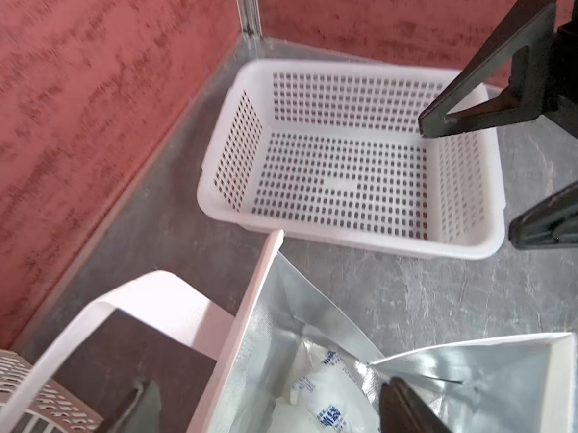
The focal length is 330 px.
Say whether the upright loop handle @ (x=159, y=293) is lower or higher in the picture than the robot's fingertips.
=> higher
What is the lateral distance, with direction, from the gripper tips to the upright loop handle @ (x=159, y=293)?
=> 5.1 centimeters to the left
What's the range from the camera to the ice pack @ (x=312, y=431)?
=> 33.3 centimeters
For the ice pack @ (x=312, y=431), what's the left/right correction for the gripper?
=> 4.4 centimeters to the right
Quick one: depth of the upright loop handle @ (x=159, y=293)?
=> 15.4 centimeters
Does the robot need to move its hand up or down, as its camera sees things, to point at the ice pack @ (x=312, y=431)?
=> down
